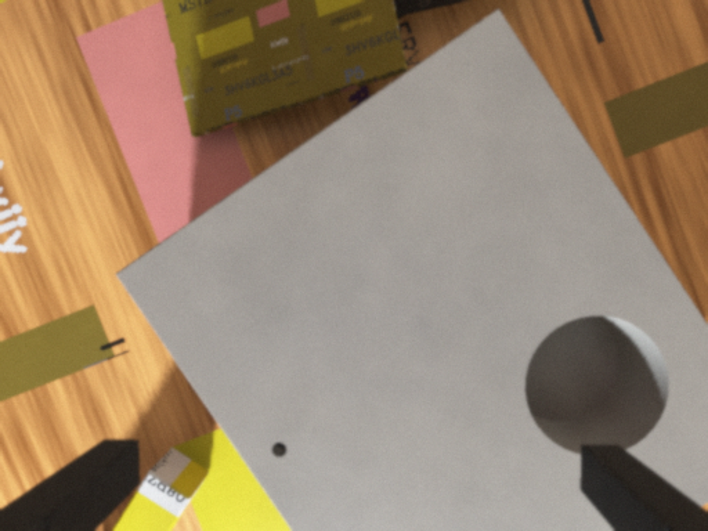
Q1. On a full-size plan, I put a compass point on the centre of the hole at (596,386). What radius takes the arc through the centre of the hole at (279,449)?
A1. 9.5 centimeters

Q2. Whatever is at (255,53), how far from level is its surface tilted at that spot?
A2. 15°

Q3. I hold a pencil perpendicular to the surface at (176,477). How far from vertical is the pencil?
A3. 90°

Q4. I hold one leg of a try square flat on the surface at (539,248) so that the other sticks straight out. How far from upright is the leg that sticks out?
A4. 0°

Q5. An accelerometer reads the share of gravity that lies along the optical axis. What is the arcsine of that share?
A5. 87°

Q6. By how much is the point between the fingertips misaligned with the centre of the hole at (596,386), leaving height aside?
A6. 6.9 centimeters

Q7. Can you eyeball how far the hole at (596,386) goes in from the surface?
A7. 2.9 centimeters

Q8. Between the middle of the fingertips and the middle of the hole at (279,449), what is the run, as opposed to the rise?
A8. 2.8 centimeters

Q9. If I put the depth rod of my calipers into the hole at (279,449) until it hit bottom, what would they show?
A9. 0.7 centimeters

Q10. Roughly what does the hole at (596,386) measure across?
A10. 4.1 centimeters

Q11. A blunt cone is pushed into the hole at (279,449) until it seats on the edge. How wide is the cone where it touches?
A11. 0.5 centimeters

